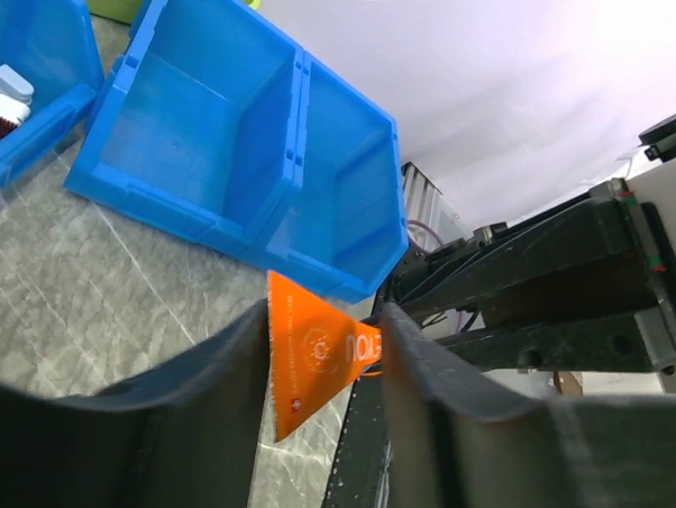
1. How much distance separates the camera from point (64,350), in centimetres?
Around 32cm.
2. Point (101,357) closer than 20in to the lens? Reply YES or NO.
YES
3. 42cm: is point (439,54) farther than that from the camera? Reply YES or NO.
YES
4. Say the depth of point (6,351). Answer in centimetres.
29cm from the camera.
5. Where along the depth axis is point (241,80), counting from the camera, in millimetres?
512mm, roughly.
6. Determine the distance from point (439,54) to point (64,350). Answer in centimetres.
Roughly 62cm.
